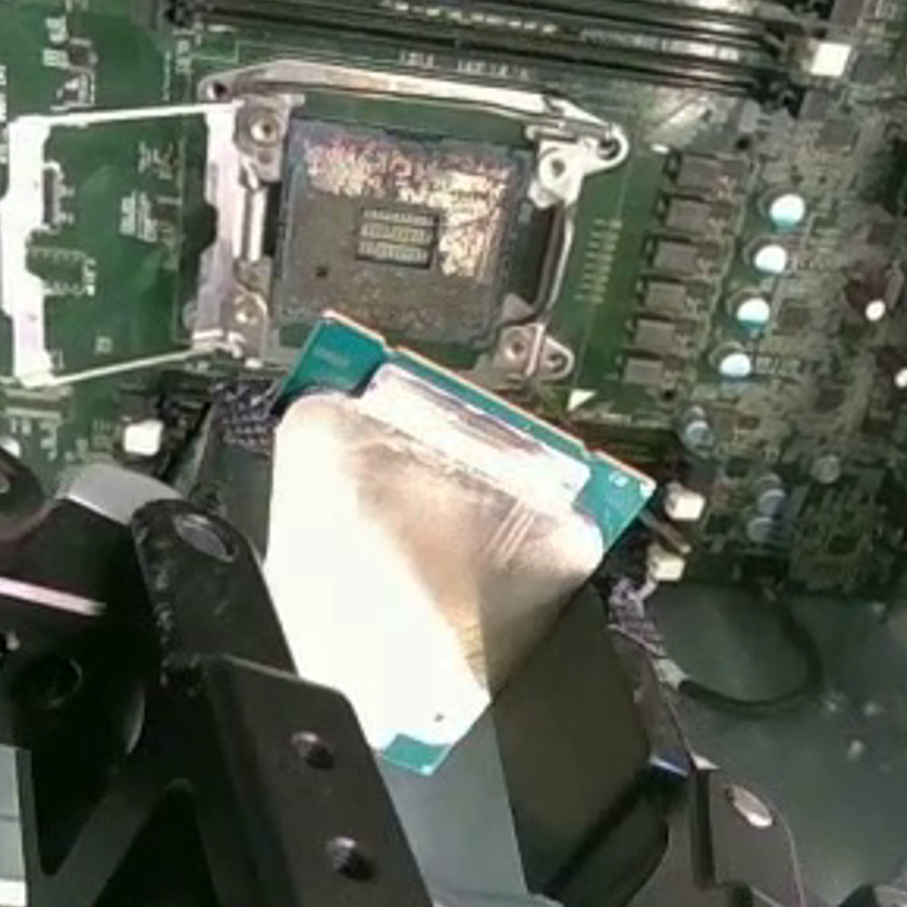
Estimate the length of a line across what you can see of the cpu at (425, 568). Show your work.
Actual size ≈ 3.7 cm
Opposite edges: (272, 485), (537, 629)
Apparent size = √((537 - 272)² + (629 - 485)²) = 302 px
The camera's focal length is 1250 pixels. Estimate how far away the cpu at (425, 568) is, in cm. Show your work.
Depth = focal length × actual size / apparent size = 1250 × 3.7 / 302 = 15.3 cm
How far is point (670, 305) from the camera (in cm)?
31.5
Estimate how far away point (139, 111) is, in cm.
27.6
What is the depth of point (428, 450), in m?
0.139
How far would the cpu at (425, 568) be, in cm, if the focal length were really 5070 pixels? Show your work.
Depth = focal length × actual size / apparent size = 5070 × 3.7 / 302 = 62.1 cm
